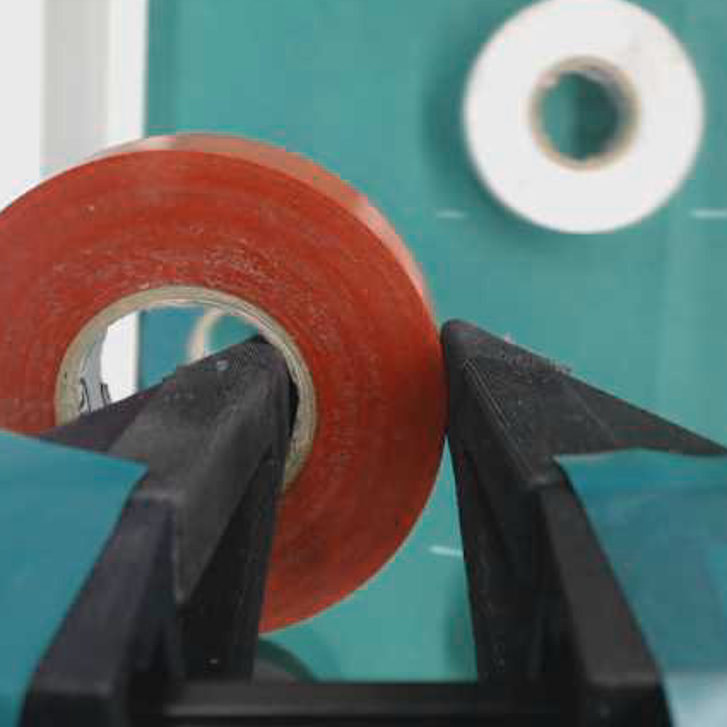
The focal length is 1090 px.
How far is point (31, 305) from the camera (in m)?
0.14
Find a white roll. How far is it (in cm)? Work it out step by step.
Location: (601, 38)
Opposite edges: (464, 112), (703, 112)
Size in pixels = 703 - 464 = 239 px
Real size ≈ 7.9 cm
Distance = focal length × real size / size in pixels = 1090 × 7.9 / 239 = 36.0 cm
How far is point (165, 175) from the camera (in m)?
0.13
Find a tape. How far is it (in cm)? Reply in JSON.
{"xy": [214, 221], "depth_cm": 13.6}
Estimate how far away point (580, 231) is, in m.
0.36
